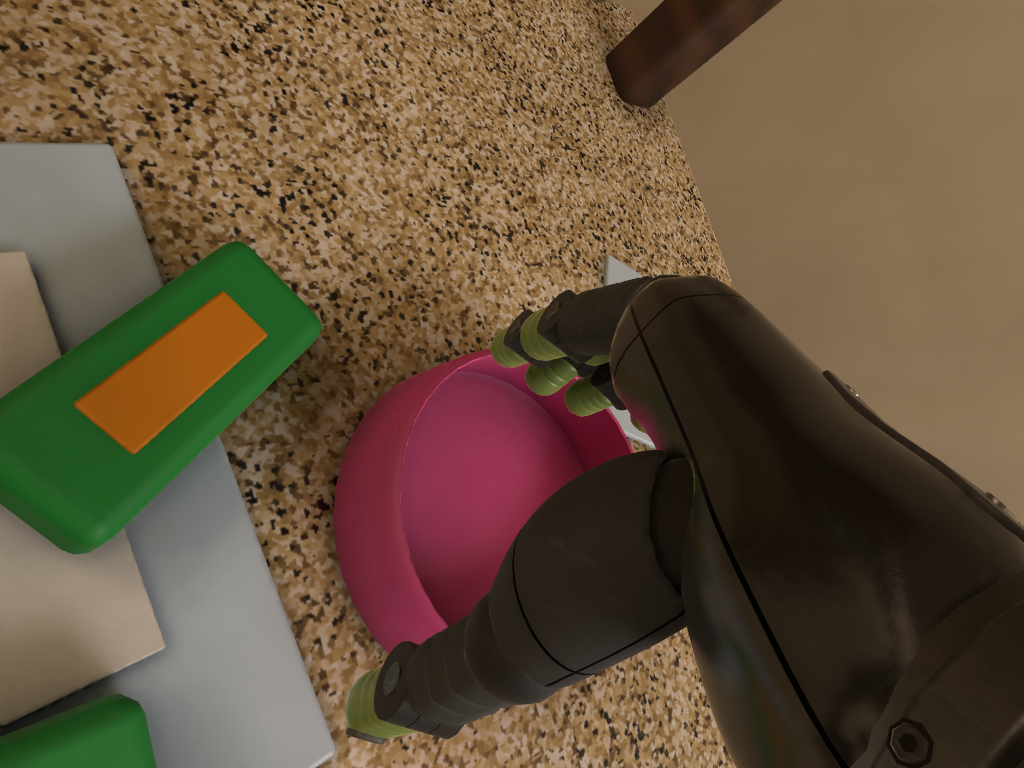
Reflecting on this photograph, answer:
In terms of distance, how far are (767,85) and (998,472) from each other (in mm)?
755

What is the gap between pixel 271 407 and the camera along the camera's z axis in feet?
0.96

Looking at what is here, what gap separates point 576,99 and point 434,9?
0.14 metres

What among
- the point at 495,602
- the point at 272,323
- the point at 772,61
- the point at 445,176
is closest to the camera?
the point at 495,602

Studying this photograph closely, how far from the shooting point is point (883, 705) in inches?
2.47

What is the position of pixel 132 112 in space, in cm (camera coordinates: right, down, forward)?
(-17.6, -12.6, 29.5)

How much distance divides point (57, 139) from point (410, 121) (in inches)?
7.65

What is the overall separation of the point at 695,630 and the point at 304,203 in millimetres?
313

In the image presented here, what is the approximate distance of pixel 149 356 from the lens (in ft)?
0.75

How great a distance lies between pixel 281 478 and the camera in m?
0.29

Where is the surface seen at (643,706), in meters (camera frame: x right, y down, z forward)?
(0.078, 0.190, 0.375)

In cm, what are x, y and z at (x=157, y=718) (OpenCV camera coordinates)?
(-12.7, 12.0, 22.8)

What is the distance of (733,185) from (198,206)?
1130 millimetres

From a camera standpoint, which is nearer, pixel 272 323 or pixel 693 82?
pixel 272 323

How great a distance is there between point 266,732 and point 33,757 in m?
0.08

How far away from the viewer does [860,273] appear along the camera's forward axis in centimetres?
107.8

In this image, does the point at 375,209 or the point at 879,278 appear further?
the point at 879,278

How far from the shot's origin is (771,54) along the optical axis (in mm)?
1141

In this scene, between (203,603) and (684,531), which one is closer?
(684,531)

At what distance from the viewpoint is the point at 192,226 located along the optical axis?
0.30 m

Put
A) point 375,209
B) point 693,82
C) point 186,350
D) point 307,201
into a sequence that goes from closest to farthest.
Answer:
point 186,350
point 307,201
point 375,209
point 693,82

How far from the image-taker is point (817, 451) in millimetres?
83

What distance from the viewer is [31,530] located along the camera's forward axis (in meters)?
0.22
